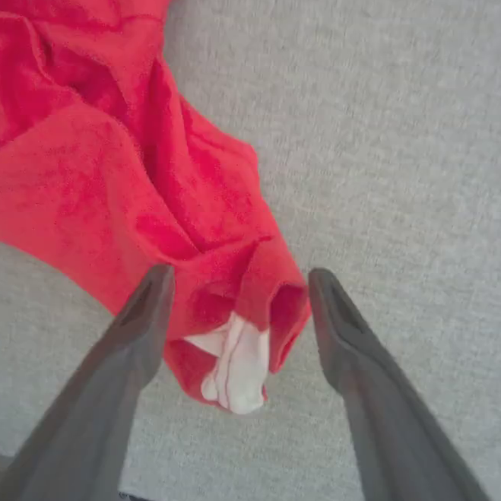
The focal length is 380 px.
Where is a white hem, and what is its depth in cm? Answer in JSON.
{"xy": [234, 364], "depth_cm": 13.5}
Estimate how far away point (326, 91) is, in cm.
15.5
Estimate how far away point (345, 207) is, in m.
0.155
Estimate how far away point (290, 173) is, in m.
0.156
